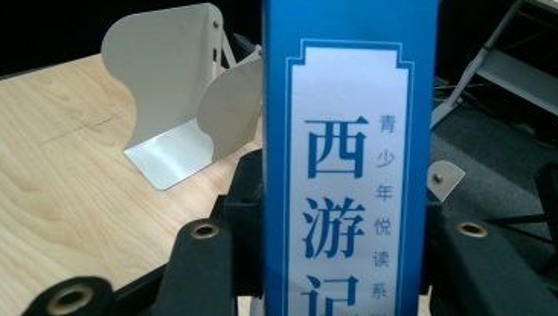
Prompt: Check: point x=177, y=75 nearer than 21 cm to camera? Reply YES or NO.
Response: NO

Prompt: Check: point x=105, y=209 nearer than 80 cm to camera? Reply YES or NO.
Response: YES

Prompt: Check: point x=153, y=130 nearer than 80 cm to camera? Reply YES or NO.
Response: YES

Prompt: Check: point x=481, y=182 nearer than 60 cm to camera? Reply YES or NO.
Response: NO

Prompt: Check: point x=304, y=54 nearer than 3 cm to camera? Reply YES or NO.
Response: NO

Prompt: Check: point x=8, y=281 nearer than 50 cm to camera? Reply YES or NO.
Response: YES

